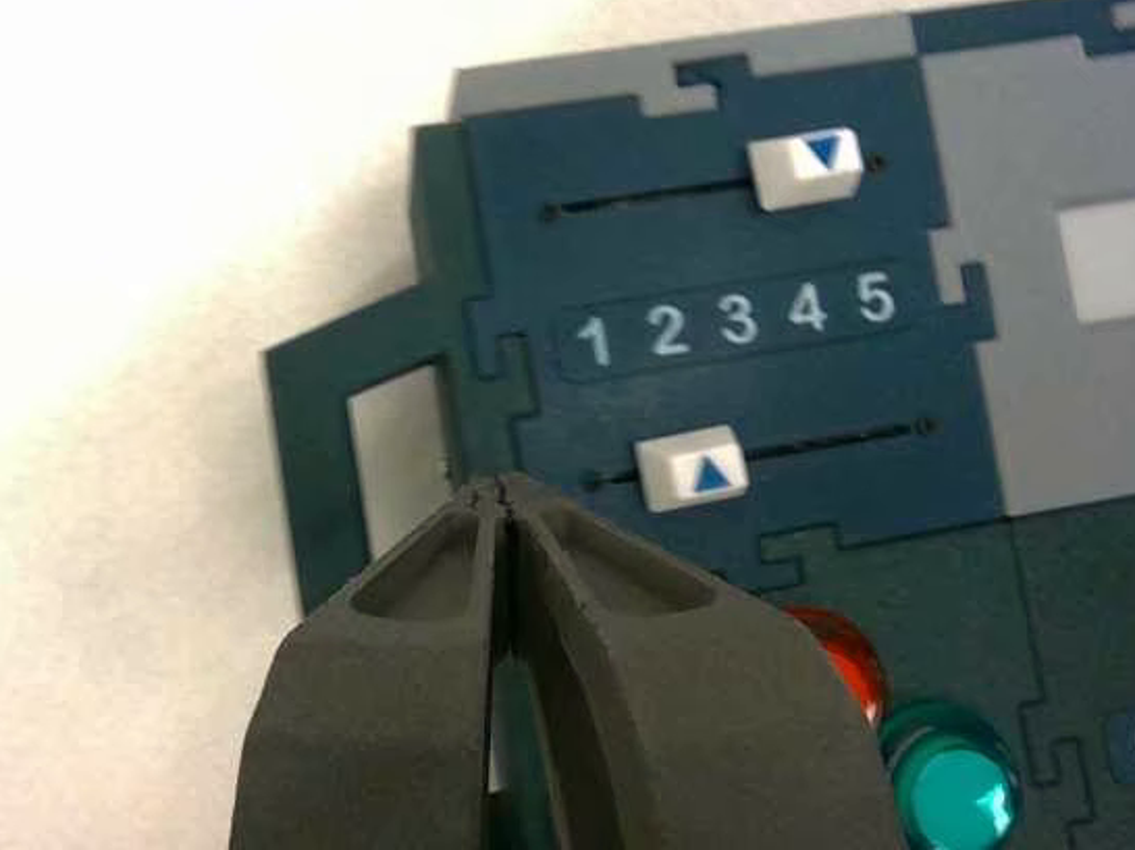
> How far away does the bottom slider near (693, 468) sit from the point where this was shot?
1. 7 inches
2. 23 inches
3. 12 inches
1.
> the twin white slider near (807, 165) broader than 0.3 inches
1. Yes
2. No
1.
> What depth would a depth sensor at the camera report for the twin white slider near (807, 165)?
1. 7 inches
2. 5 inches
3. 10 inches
1.
